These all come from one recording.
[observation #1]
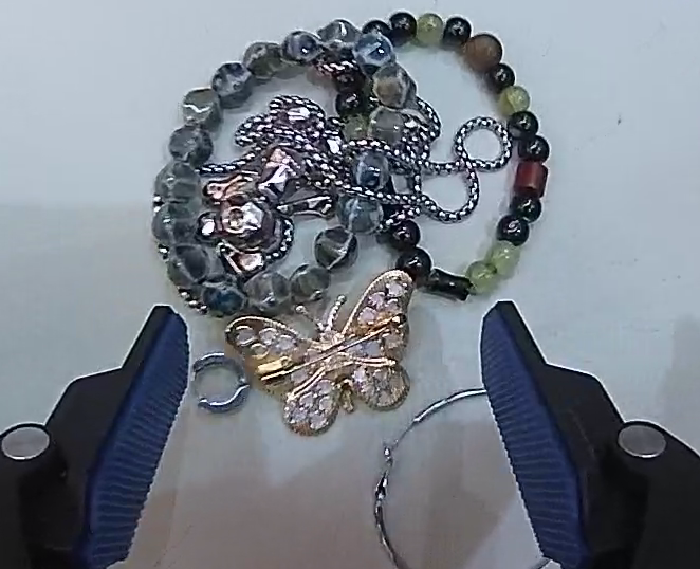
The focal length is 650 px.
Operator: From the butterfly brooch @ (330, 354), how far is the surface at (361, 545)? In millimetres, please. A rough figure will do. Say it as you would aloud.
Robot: forty-five millimetres
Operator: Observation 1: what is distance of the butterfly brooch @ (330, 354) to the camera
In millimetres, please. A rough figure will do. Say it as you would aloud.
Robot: one hundred forty-five millimetres
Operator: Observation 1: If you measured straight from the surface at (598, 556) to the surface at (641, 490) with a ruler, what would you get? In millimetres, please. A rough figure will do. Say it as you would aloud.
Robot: eleven millimetres
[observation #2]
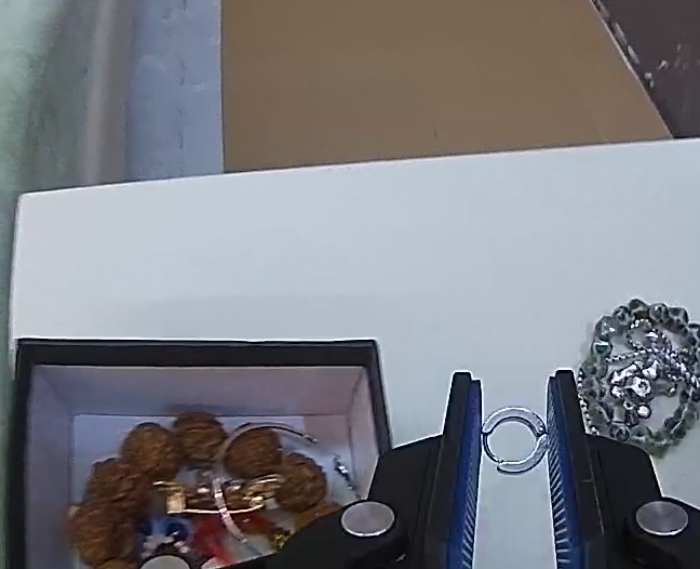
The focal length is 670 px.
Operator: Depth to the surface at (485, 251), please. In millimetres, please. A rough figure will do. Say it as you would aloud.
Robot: two hundred seventy-five millimetres
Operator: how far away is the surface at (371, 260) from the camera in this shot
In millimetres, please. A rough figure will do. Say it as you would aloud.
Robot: two hundred sixty-seven millimetres
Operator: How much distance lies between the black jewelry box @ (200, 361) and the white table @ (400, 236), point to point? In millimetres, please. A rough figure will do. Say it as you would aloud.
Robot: one hundred eighteen millimetres
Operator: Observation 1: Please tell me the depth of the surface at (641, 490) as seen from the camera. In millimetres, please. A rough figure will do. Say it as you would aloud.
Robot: seventy-five millimetres
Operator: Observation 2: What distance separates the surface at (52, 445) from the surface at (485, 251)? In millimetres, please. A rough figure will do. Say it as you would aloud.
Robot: one hundred eighty-six millimetres
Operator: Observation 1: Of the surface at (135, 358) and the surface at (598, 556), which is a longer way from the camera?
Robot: the surface at (135, 358)
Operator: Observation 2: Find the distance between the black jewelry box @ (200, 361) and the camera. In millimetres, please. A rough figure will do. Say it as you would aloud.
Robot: one hundred eighty-five millimetres
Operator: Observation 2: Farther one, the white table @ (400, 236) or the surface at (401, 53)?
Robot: the surface at (401, 53)
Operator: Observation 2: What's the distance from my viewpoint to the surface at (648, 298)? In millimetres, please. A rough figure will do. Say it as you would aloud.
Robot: two hundred seventy-two millimetres
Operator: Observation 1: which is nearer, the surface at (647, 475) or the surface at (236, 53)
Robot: the surface at (647, 475)
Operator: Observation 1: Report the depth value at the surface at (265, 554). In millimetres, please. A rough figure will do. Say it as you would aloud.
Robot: one hundred thirty-six millimetres
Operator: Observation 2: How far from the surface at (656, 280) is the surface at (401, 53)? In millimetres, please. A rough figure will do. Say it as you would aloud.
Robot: seven hundred ninety-eight millimetres
